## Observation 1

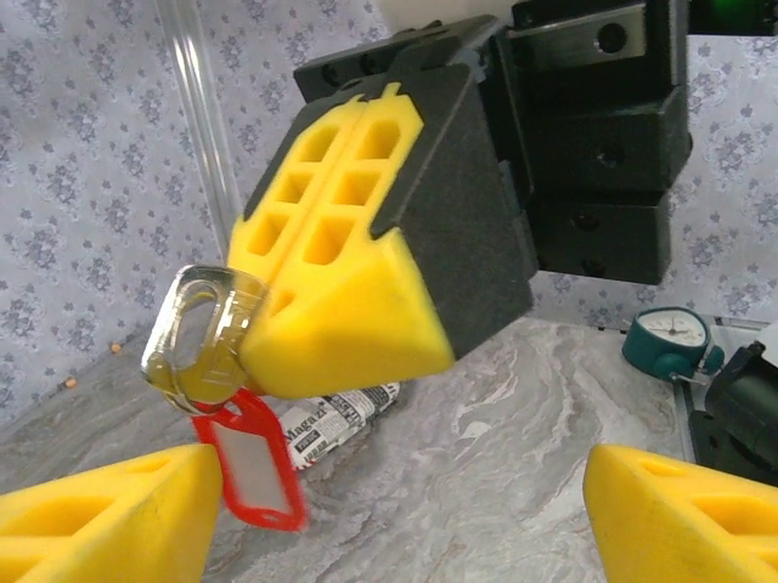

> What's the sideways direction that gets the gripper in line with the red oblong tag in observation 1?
Left.
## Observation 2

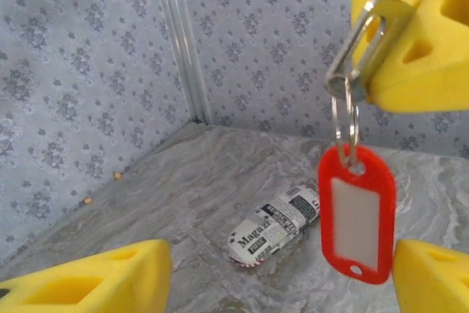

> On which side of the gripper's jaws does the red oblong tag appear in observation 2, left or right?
Right.
